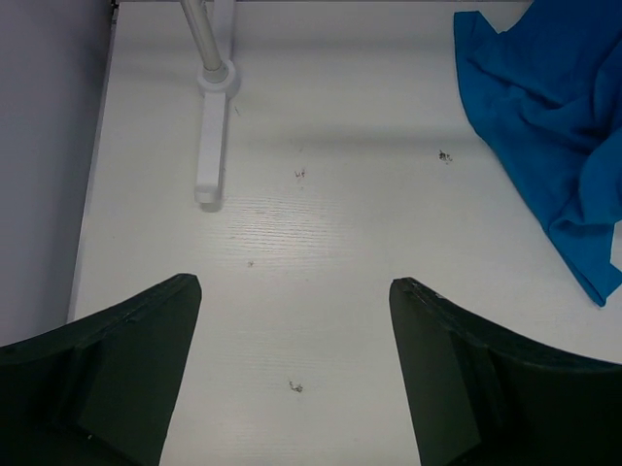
Question: Distance of the surface at [515, 288] from the lens in mm?
Answer: 473 millimeters.

Question: Depth-wise, which is further back, the surface at [249, 98] or the surface at [297, 397]?
Answer: The surface at [249, 98].

Question: Is the surface at [168, 109] out past 800 millimeters from the camera?
Answer: No

Question: the camera and the surface at [193, 179] more than 300 millimeters apart?
Answer: Yes

Question: Please report the distance between the lens and the surface at [513, 204]. In mm, please.
Answer: Around 499 millimeters.

Question: How far from the surface at [513, 204] is the surface at [168, 109] in mm?
Answer: Looks like 494 millimeters.

Question: At what distance from the camera does the surface at [226, 201] appear in mm?
Answer: It's about 509 millimeters away.

Question: In the actual world, the surface at [515, 288] is how far from the surface at [226, 201] in mm?
Answer: It comes to 387 millimeters.

